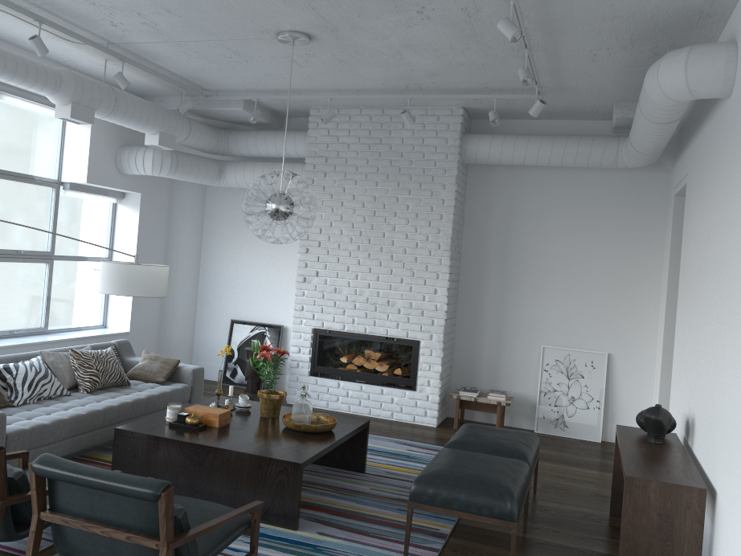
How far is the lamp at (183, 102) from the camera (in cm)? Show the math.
Edge pixels: (184, 90), (177, 110)
Actual span ≈ 19.9 cm
Span in the image = sqrt((184 - 177)^2 + (110 - 90)^2) = 21 px
Focal length ≈ 710 px
Depth = focal length * actual span / span in the image = 710 * 19.9 / 21 = 672.8 cm
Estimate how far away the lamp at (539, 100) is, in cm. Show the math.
Edge pixels: (539, 87), (531, 116)
Actual span ≈ 24.8 cm
Span in the image = sqrt((539 - 531)^2 + (116 - 87)^2) = 30 px
Depth = focal length * actual span / span in the image = 710 * 24.8 / 30 = 586.9 cm
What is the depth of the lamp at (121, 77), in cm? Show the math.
Edge pixels: (121, 60), (129, 85)
Actual span ≈ 22.7 cm
Span in the image = sqrt((129 - 121)^2 + (85 - 60)^2) = 26 px
Depth = focal length * actual span / span in the image = 710 * 22.7 / 26 = 619.9 cm
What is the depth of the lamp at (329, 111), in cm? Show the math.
Edge pixels: (331, 98), (322, 122)
Actual span ≈ 24.9 cm
Span in the image = sqrt((331 - 322)^2 + (122 - 98)^2) = 26 px
Depth = focal length * actual span / span in the image = 710 * 24.9 / 26 = 680.0 cm
